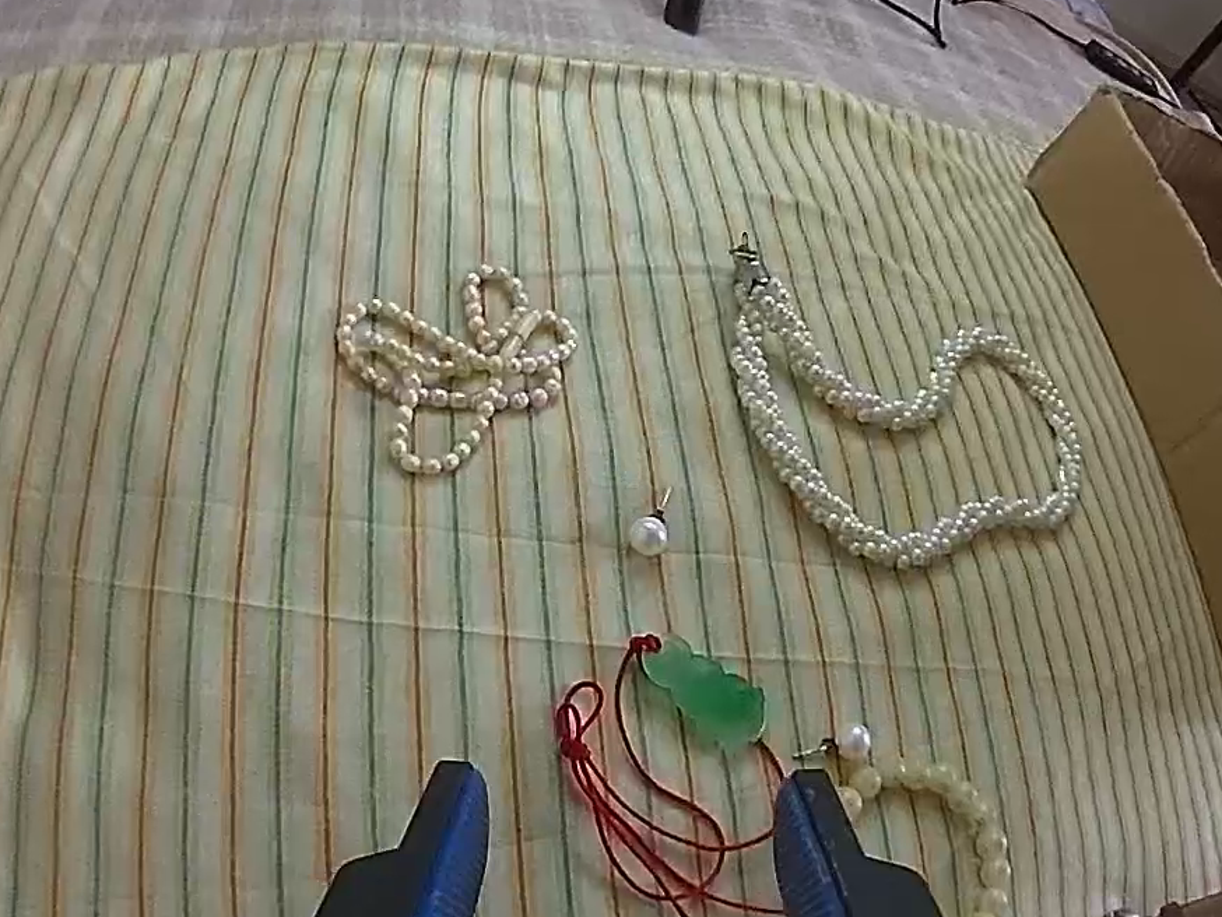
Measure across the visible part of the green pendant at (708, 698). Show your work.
Real size ≈ 3.2 cm
Edge pixels: (642, 653), (761, 735)
Size in pixels = √((761 − 642)² + (735 − 653)²) = 145 px
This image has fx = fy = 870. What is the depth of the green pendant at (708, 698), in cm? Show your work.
Distance = focal length × real size ÷ size in pixels = 870 × 3.2 ÷ 145 = 19.2 cm
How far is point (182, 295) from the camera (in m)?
0.182
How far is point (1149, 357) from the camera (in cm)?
26.9
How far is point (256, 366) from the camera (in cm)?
18.1
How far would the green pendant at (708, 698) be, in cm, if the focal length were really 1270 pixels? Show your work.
Distance = focal length × real size ÷ size in pixels = 1270 × 3.2 ÷ 145 = 28.0 cm
